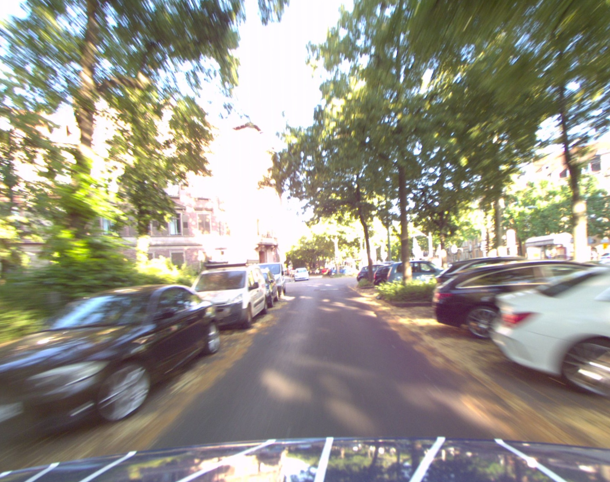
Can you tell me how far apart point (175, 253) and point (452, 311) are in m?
32.3

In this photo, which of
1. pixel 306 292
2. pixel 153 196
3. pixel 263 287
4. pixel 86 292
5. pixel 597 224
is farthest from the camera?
pixel 597 224

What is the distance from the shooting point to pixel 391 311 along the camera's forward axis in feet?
34.4

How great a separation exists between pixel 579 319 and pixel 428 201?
69.5ft

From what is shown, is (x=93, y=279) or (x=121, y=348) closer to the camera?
(x=121, y=348)

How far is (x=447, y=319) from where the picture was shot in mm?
6242

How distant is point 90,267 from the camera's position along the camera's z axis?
906 cm

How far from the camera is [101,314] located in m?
4.64

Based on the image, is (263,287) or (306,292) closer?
(263,287)

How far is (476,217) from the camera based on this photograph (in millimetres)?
50454

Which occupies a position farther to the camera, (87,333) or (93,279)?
(93,279)

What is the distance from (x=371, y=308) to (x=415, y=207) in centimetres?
1281

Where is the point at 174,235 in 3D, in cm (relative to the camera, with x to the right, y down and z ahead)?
(-1305, -46, 3469)

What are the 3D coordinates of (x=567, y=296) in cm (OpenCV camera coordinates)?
(299, 63, 348)

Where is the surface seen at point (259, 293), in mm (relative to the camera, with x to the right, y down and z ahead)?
(-1441, 1712, 10656)

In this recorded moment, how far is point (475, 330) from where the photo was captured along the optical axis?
594cm

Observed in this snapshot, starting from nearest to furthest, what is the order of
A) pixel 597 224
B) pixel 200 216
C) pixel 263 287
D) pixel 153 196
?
1. pixel 263 287
2. pixel 153 196
3. pixel 200 216
4. pixel 597 224

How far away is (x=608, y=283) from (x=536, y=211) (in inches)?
2397

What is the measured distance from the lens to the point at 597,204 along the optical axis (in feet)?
154

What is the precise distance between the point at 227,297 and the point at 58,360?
5.19 m

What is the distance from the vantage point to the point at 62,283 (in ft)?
27.1

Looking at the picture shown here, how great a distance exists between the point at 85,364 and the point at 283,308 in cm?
1041

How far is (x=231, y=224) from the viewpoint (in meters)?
37.4
